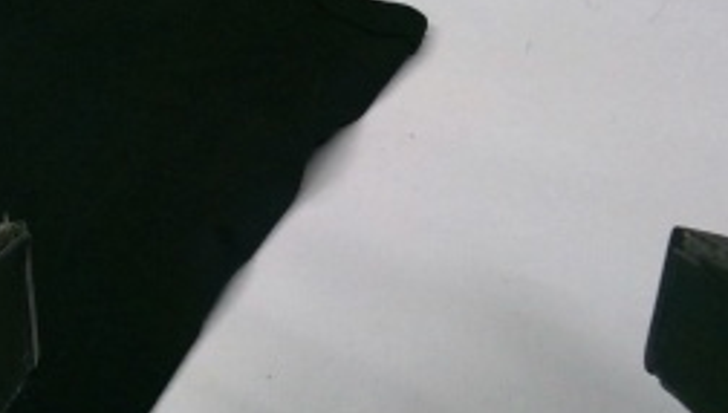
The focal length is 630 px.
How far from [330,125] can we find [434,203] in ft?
0.164

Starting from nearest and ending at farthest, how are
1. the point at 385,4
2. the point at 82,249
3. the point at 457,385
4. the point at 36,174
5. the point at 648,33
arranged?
the point at 457,385, the point at 82,249, the point at 36,174, the point at 648,33, the point at 385,4

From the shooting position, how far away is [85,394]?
167 millimetres

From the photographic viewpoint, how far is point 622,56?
0.770 feet

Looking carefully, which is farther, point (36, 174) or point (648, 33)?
point (648, 33)

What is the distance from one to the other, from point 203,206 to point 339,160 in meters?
0.049

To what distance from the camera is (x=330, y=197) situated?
0.678 ft

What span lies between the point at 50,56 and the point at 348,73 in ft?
0.454

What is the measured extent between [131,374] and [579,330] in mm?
121

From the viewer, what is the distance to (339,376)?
0.552ft

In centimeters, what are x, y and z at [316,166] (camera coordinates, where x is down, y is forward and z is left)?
(-1.4, 21.7, 1.7)

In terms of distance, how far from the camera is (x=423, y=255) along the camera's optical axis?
19.0 centimetres

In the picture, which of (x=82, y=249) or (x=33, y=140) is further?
(x=33, y=140)

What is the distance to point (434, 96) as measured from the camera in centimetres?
23.2

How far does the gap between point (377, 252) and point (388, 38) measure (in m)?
0.101

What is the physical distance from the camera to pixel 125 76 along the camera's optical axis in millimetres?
252

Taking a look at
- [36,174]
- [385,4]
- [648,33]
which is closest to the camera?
[36,174]

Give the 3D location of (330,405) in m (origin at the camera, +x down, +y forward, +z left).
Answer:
(0.051, 0.164, 0.009)

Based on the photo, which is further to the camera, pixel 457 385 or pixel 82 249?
pixel 82 249

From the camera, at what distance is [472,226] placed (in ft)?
0.638

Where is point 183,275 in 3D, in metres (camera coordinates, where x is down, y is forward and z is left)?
(0.021, 0.188, 0.056)

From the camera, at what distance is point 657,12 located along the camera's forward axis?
0.813 feet

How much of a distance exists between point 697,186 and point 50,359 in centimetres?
19.4
